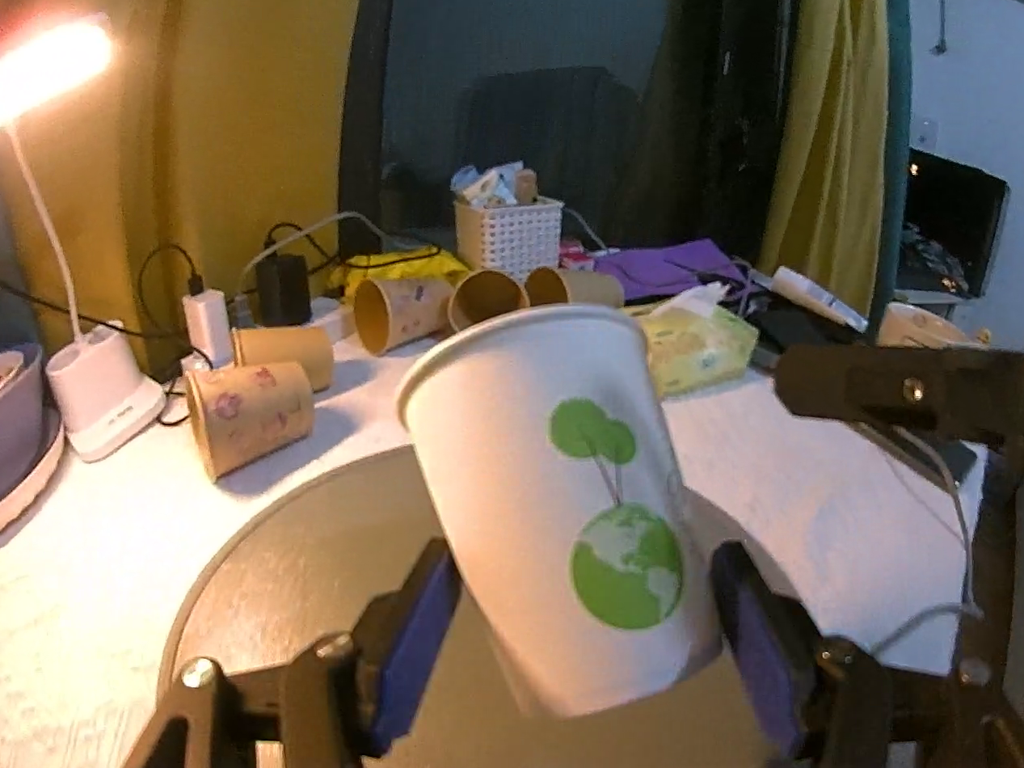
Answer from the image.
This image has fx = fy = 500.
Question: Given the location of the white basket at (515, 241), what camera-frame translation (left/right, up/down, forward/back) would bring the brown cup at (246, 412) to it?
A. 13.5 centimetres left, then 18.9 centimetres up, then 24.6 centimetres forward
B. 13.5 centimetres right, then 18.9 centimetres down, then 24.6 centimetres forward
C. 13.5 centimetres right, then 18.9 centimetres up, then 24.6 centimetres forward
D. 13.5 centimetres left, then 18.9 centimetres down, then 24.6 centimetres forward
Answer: C

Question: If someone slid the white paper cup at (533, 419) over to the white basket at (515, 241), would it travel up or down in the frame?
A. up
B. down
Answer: A

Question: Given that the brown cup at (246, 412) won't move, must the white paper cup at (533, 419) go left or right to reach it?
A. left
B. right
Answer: A

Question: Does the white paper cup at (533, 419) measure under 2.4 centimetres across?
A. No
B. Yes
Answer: A

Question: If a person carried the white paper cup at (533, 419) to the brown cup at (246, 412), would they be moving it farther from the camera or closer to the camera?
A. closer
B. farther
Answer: B

